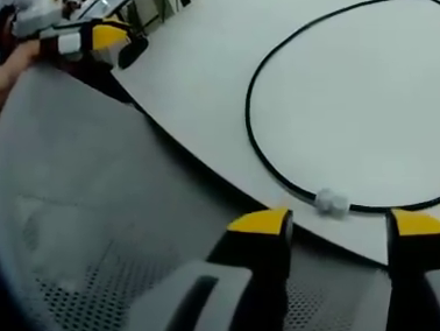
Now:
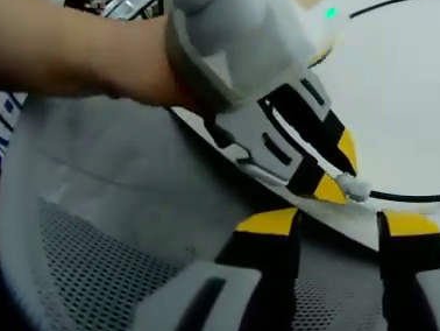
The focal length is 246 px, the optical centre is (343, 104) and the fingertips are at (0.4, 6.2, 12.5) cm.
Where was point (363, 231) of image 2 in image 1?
[345, 235]
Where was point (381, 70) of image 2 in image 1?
[354, 72]
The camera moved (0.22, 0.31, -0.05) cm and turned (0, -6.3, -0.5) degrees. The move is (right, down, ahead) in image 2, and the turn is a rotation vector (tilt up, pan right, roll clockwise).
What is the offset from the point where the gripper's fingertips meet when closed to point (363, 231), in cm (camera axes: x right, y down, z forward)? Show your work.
Same point in image 1: (345, 235)
Lens distortion: too large to triangulate
Depth by eye: about 20.2 cm
Right of the camera: about 1.8 cm
Down from the camera: about 11.5 cm
From the fingertips = (right, down, depth) - fingertips = (1.8, 11.5, 20.2) - (0.4, 6.2, 12.5) = (1.4, 5.3, 7.7) cm
Between the fingers? no
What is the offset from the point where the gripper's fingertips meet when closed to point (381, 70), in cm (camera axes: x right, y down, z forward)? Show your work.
Same point in image 1: (354, 72)
Lens distortion: small
With the camera's turn undone = (354, 72) rotated by (0, 6.3, 0.5) degrees = (382, 72)
Disparity in y = 72 - 70 = 2 px, too small to triangulate
Depth by eye: about 33.4 cm
Right of the camera = (x - centre x) * depth / focal length = (381 - 343) * 33.4 / 246 = 5.2 cm
Down from the camera = (y - centre y) * depth / focal length = (70 - 104) * 33.4 / 246 = -4.6 cm
From the fingertips = (right, down, depth) - fingertips = (5.2, -4.6, 33.4) - (0.4, 6.2, 12.5) = (4.8, -10.8, 20.9) cm
Between the fingers? no
